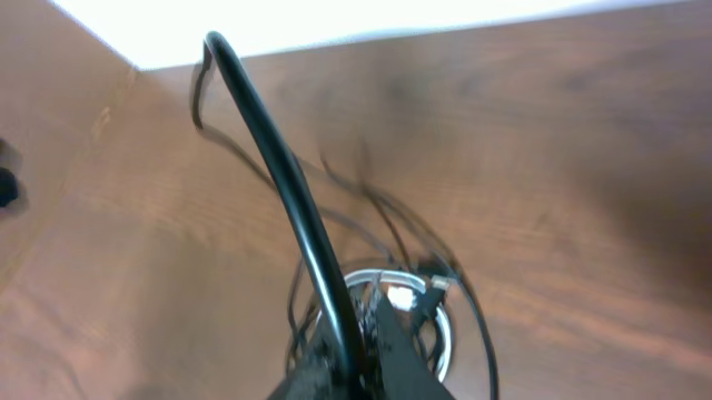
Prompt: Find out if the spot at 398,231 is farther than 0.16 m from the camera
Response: Yes

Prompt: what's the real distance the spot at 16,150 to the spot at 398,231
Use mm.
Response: 807 mm

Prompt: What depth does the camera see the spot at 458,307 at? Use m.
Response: 0.320 m

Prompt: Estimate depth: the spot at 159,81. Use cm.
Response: 78.1 cm

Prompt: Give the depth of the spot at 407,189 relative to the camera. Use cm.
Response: 39.3 cm

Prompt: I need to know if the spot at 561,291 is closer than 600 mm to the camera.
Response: Yes

